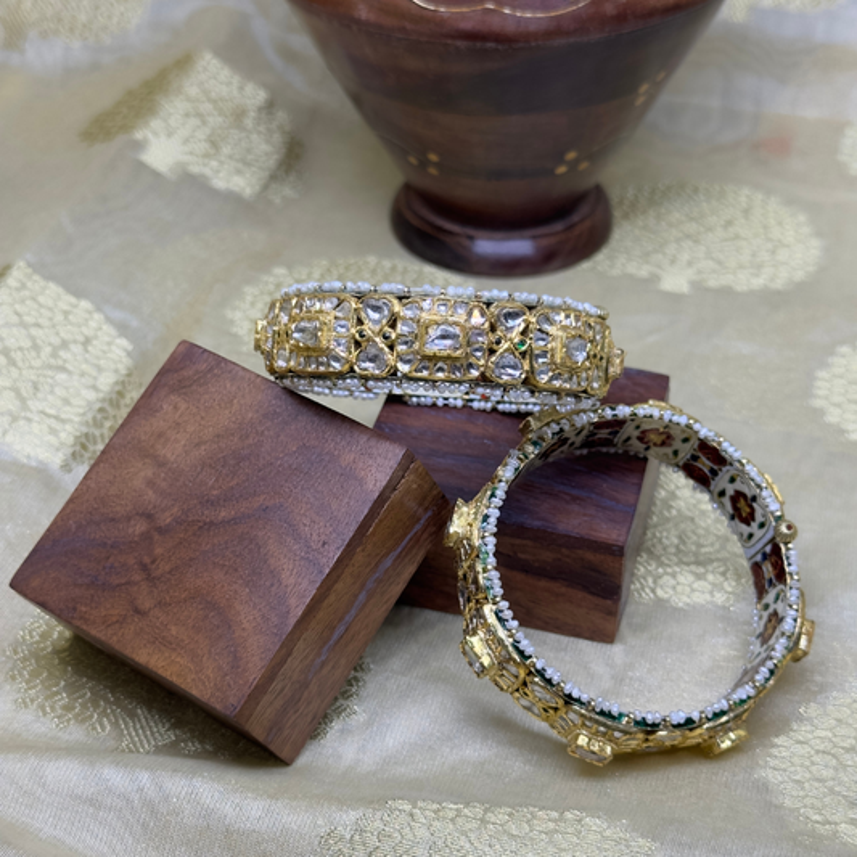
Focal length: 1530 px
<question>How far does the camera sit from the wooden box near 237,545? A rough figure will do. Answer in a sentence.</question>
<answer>Measured from the camera, the wooden box near 237,545 is 30 centimetres away.</answer>
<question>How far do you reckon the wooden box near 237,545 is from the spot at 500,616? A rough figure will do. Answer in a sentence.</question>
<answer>The Euclidean distance from the wooden box near 237,545 to the spot at 500,616 measures 5 centimetres.</answer>
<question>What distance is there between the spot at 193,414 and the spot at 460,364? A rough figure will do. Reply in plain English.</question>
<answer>Straight-line distance, the spot at 193,414 to the spot at 460,364: 6 centimetres.</answer>
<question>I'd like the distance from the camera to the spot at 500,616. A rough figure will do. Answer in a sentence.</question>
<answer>The spot at 500,616 is at a depth of 30 centimetres.</answer>
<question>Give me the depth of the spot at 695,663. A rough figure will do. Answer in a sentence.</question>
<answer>In camera coordinates, the spot at 695,663 has a depth of 33 centimetres.</answer>
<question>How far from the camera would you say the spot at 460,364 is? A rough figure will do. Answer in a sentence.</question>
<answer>Seen from the camera, the spot at 460,364 lies at a depth of 30 centimetres.</answer>
